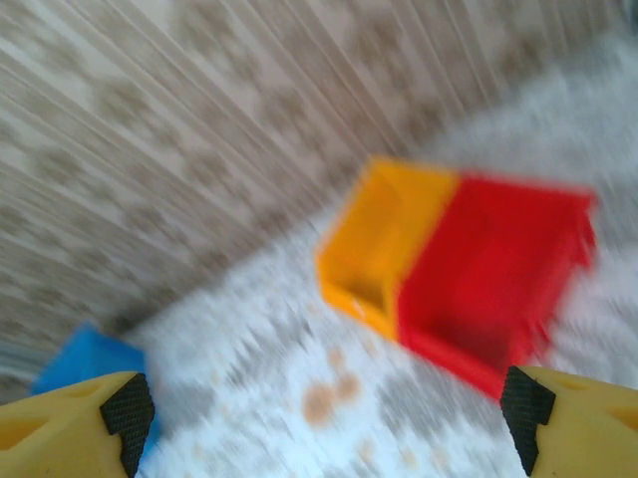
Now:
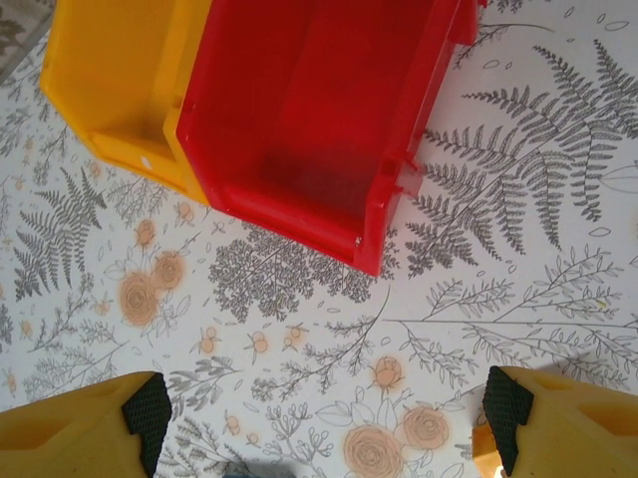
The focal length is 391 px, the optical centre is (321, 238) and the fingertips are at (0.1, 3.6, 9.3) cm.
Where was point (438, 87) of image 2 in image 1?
[563, 287]
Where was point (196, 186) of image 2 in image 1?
[393, 322]
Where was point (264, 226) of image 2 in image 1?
[429, 359]
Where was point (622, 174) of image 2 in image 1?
out of view
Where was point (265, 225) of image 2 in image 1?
[430, 358]
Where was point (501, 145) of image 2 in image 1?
[612, 335]
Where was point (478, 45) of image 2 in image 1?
[595, 271]
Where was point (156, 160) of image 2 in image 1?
[363, 304]
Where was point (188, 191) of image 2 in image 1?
[380, 329]
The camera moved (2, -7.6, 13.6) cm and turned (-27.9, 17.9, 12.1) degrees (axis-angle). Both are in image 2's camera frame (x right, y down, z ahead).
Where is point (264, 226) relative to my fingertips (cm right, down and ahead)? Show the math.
In image 1: (429, 359)
Lens distortion: small
With the camera's turn undone = (429, 359) rotated by (27.9, -17.9, -12.1) degrees = (304, 152)
Disparity in y = 152 - 226 = -74 px
Pixels from centre = 152 - 238 = -86 px
Depth = (focal length * move down - pixels from centre * move ahead) / disparity = (391 * (-7.6) - (-86) * 13.6) / (-74) = (-2971.6 - (-1169.6)) / (-74) = -1802 / (-74) = 24.4 cm
Right of the camera = (x - centre x) * depth / focal length = (264 - 321) * 24.4 / 391 = -3.6 cm
Down from the camera = (y - centre y) * depth / focal length = (226 - 238) * 24.4 / 391 = -0.7 cm
From the fingertips = (right, down, depth) - fingertips = (-3.6, -0.7, 24.4) - (0.1, 3.6, 9.3) = (-3.7, -4.3, 15.1) cm
Would closing now pinch that exact spot? no
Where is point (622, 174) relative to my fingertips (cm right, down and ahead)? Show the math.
In image 1: out of view, so can't triangulate
Estimated depth: about 19.9 cm
Right of the camera: about 15.6 cm
Down from the camera: about -3.3 cm
From the fingertips = (right, down, depth) - fingertips = (15.6, -3.3, 19.9) - (0.1, 3.6, 9.3) = (15.5, -6.9, 10.6) cm
Would closing now pinch that exact spot? no
